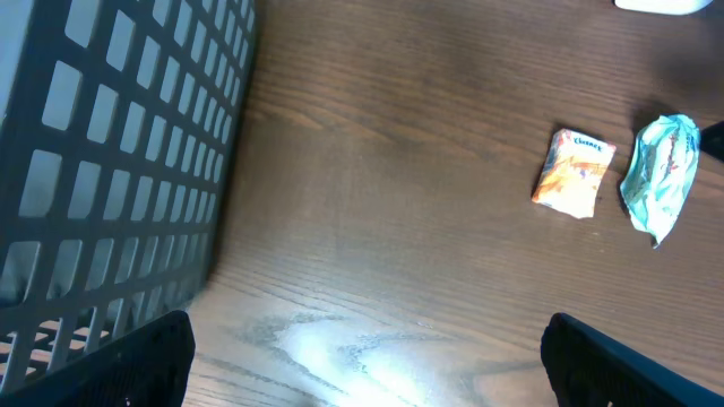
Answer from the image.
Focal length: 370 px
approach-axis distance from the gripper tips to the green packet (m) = 0.236
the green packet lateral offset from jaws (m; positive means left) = -0.268
